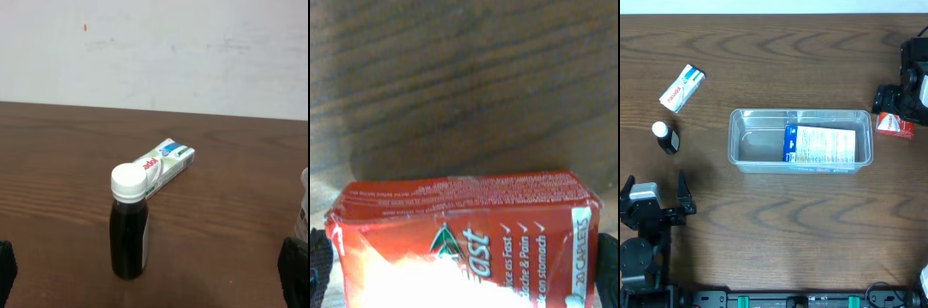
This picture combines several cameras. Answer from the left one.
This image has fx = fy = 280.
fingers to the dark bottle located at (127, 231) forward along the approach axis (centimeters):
11.6
